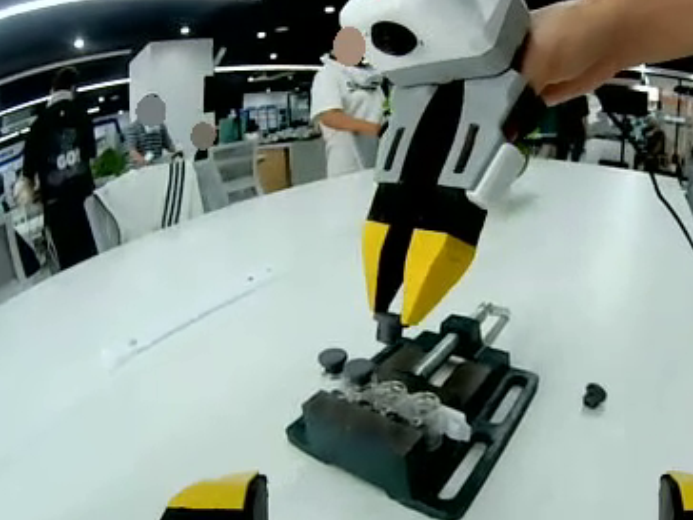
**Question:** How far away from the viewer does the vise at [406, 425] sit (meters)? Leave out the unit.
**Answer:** 0.206

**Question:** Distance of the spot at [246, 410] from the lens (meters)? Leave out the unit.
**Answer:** 0.307

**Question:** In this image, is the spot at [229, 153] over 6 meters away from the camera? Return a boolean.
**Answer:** false

